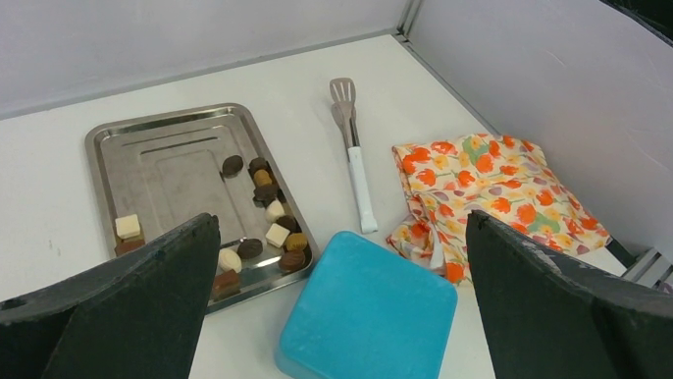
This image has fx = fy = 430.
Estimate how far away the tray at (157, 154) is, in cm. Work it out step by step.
Actual size ≈ 25.7 cm
Edges: (105, 237), (280, 173)
Apparent size = √((280 - 105)² + (237 - 173)²) = 186 px
Distance = focal length × actual size / apparent size = 430 × 25.7 / 186 = 59.4 cm
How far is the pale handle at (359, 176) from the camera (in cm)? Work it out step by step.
Actual size ≈ 14.1 cm
Edges: (354, 147), (370, 231)
Apparent size = √((370 - 354)² + (231 - 147)²) = 86 px
Distance = focal length × actual size / apparent size = 430 × 14.1 / 86 = 70.5 cm
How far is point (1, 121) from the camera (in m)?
0.634
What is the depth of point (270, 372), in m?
0.506
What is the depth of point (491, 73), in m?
0.942
